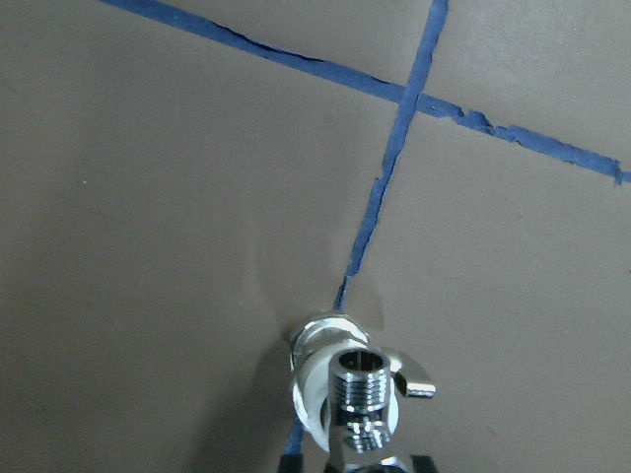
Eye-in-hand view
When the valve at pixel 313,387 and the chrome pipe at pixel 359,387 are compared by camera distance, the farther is the valve.
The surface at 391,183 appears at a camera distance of 256 mm.
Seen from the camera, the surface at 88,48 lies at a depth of 246 mm.
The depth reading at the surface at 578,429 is 268 mm.
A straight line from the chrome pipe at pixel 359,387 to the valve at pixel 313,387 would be 38 mm long.
